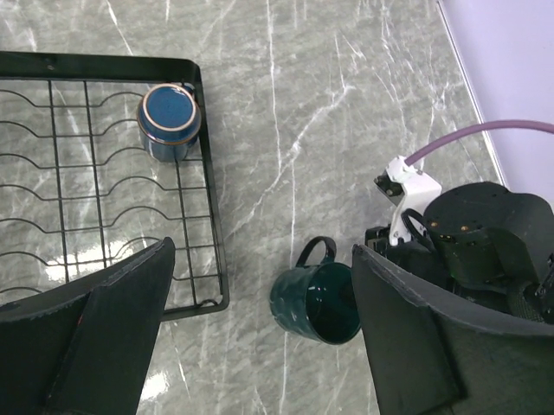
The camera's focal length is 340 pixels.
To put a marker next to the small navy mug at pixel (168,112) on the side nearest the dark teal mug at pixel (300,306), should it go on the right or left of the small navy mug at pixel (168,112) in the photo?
right
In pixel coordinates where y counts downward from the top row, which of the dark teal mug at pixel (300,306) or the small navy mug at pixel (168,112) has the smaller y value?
the small navy mug
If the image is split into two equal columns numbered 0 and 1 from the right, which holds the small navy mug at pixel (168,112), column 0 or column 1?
column 1
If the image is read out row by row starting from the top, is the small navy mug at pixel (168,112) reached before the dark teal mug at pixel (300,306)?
yes
